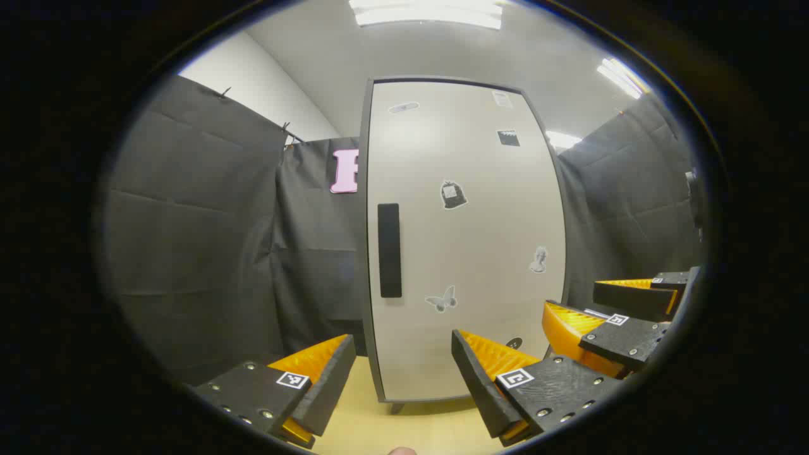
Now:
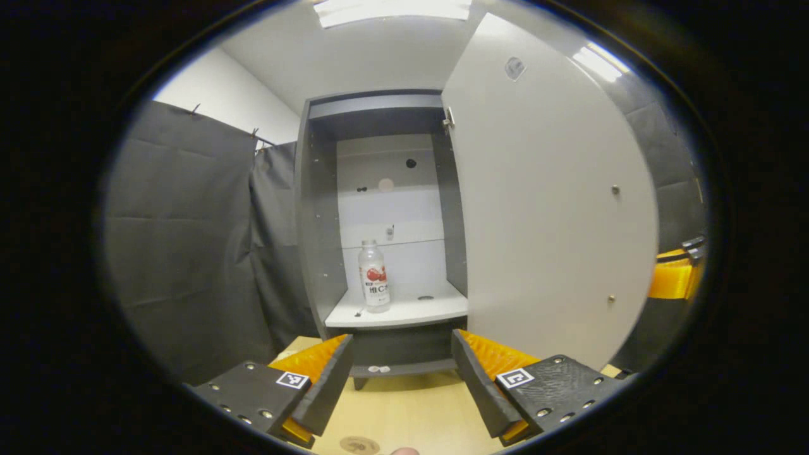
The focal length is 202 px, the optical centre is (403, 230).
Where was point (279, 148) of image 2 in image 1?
[310, 145]
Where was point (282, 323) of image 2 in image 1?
[299, 334]
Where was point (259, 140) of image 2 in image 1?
[289, 135]
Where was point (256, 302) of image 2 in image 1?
[271, 309]
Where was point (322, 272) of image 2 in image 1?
hidden
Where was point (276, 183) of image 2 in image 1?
[306, 181]
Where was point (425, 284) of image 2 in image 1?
hidden
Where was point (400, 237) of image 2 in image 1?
hidden
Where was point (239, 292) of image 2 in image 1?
[253, 297]
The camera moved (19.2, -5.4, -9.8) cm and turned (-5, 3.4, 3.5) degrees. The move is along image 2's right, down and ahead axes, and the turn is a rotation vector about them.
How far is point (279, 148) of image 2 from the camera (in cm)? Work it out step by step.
Match in image 1: (310, 145)
Lens distortion: too large to triangulate
Estimated depth ≈ 140.2 cm
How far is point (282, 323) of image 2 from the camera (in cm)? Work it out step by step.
Match in image 1: (299, 334)
Lens distortion: too large to triangulate
Estimated depth ≈ 113.2 cm
